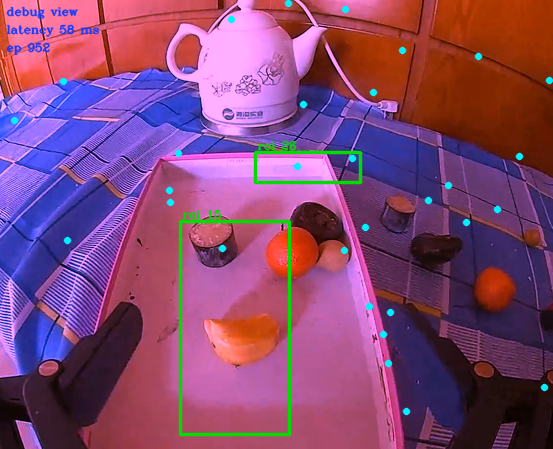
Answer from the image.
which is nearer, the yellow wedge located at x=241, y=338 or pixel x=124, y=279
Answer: the yellow wedge located at x=241, y=338
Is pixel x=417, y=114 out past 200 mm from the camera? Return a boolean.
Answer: true
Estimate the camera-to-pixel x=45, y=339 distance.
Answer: 182 mm
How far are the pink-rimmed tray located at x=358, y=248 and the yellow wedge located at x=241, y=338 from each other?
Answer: 113 mm
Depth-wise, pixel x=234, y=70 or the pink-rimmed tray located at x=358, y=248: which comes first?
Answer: the pink-rimmed tray located at x=358, y=248
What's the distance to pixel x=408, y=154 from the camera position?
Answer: 396 mm
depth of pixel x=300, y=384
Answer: 178 mm
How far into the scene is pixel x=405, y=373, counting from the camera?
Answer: 184 mm
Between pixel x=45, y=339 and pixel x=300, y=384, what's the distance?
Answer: 211 mm
